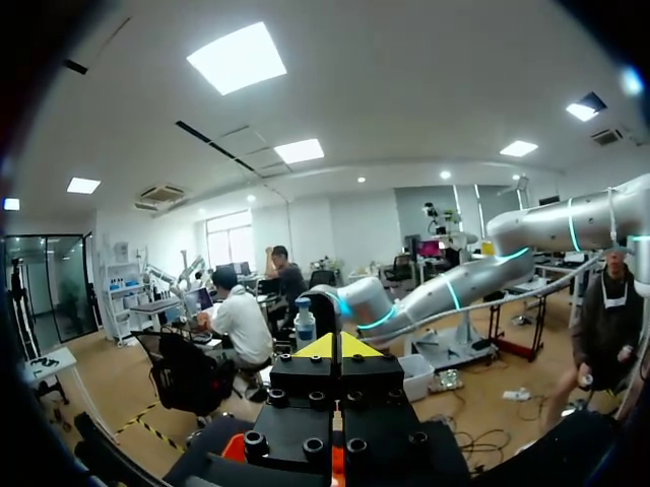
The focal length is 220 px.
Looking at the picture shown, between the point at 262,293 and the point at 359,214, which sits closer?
the point at 262,293

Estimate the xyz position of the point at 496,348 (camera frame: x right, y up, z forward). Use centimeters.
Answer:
(159.3, -93.9, 154.1)

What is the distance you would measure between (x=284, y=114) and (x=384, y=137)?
1.415m

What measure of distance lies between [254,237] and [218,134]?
3.435 metres

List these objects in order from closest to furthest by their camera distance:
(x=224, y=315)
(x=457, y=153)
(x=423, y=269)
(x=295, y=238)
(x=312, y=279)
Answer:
(x=224, y=315), (x=312, y=279), (x=457, y=153), (x=423, y=269), (x=295, y=238)

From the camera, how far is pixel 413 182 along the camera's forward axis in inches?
178.60

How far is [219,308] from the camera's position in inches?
58.54

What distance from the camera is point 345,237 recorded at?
501.1cm

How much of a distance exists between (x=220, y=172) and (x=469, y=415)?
4.132 m

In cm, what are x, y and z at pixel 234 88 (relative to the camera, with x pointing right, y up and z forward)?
(-79.7, 130.5, 118.4)

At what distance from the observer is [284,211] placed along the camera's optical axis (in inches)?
197.18

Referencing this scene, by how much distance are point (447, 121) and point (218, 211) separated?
200.64 inches

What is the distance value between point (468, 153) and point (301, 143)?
2.870m

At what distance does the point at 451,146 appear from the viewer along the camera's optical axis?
2.768m

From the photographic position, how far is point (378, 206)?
5.005 meters

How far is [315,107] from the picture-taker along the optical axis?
1768 mm

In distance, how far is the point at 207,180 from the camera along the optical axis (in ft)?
9.845

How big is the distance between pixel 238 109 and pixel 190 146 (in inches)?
33.55

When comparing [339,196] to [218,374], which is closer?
[218,374]

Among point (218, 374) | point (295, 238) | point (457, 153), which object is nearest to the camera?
point (218, 374)

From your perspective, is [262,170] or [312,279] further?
[262,170]

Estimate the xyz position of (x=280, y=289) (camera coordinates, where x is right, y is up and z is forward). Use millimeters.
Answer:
(-604, -399, 2326)

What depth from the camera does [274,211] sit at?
5025 millimetres
